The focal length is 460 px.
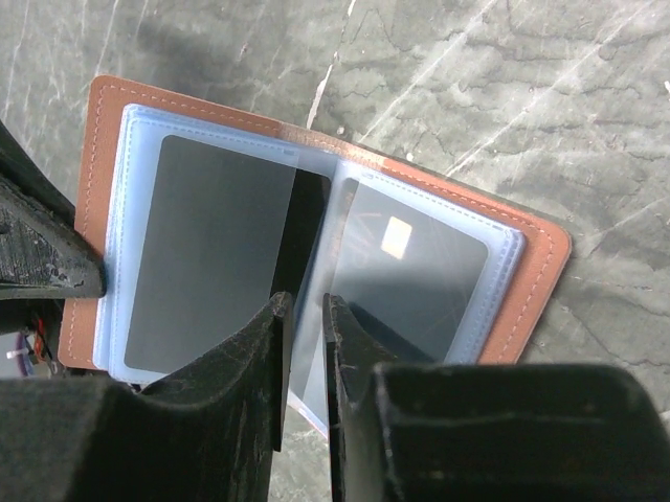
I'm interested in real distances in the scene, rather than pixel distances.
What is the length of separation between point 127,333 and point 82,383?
13.3 cm

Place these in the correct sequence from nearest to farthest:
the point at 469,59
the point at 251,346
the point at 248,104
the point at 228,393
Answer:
1. the point at 228,393
2. the point at 251,346
3. the point at 469,59
4. the point at 248,104

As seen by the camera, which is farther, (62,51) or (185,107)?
(62,51)

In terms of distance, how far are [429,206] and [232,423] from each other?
85 mm

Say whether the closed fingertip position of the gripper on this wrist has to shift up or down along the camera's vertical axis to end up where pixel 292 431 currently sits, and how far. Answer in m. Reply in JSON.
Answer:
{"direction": "down", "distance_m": 0.057}

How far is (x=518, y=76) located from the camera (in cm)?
11.4

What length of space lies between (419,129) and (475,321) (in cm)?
5.8

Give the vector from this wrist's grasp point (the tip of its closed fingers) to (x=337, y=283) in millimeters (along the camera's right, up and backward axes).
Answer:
(10, 7, 1)

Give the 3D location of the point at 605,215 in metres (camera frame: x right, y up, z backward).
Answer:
(0.062, 0.008, -0.105)

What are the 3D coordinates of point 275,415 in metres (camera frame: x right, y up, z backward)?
(-0.014, -0.040, -0.109)

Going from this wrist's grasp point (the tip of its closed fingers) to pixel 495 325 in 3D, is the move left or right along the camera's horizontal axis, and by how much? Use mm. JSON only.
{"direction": "right", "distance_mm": 51}

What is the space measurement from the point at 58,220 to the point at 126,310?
0.037 m

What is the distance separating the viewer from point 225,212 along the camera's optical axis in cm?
14.5

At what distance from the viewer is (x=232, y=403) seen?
0.065 metres

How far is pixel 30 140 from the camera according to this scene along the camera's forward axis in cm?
37.1

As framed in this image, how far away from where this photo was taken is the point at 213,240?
0.147 meters

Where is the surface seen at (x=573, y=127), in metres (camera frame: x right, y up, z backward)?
(0.056, 0.029, -0.107)

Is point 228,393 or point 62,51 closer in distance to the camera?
point 228,393

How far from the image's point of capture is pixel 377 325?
13.9 centimetres

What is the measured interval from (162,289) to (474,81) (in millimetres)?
115

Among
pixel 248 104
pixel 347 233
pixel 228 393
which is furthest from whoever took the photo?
pixel 248 104

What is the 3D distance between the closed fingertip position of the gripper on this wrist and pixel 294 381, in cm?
3.0

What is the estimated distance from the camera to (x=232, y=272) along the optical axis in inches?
5.94

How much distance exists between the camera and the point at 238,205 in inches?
5.70

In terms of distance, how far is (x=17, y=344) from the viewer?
43.3cm

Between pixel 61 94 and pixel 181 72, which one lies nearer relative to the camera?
pixel 181 72

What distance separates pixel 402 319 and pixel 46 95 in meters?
0.341
